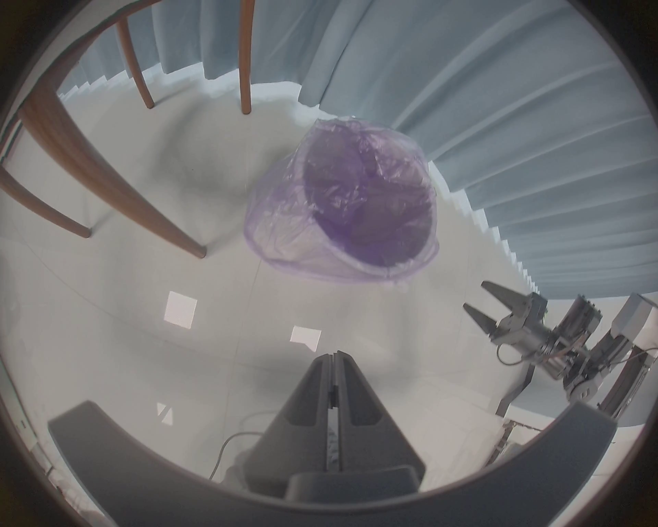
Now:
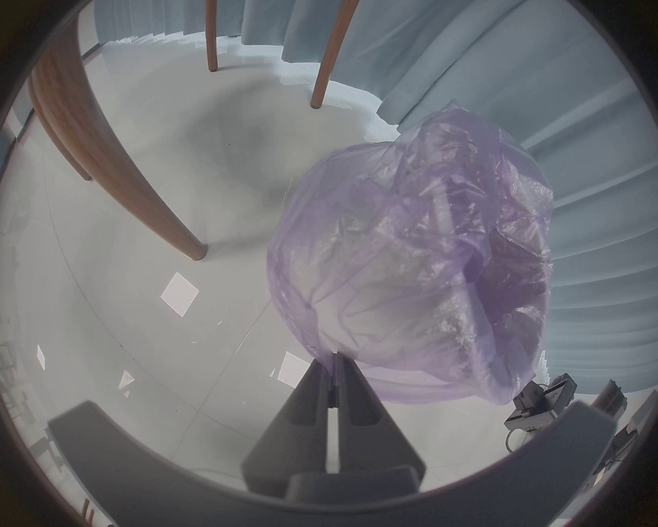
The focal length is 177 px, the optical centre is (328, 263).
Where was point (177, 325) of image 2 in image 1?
[203, 306]
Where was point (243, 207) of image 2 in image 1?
[220, 212]
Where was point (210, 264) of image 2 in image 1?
[211, 258]
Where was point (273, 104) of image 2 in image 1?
[213, 122]
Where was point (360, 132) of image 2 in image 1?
[289, 120]
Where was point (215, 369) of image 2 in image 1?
[237, 326]
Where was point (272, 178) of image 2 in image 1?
[233, 184]
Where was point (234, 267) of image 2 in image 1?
[228, 254]
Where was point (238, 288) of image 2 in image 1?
[235, 266]
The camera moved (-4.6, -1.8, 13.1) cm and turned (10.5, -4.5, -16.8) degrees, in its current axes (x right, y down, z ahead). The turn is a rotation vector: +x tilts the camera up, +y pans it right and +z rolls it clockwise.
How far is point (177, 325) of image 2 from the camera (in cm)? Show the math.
Same point in image 1: (203, 306)
Lens distortion: too large to triangulate
Depth by eye ≈ 21.2 cm
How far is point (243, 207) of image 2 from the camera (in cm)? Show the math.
Same point in image 1: (220, 212)
Lens distortion: too large to triangulate
Depth by eye ≈ 27.3 cm
